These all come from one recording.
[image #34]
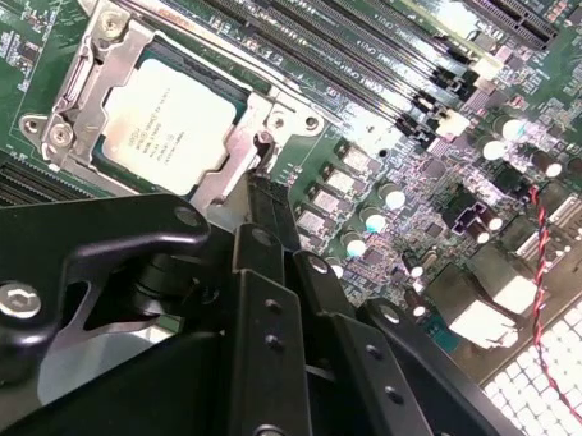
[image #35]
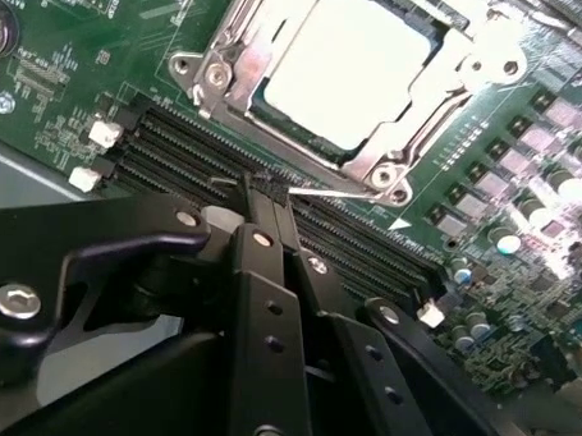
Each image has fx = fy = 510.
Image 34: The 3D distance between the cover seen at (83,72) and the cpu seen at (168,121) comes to 35 millimetres.
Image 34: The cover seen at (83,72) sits 183 millimetres from the camera.
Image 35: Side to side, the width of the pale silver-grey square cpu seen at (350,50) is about 43 millimetres.
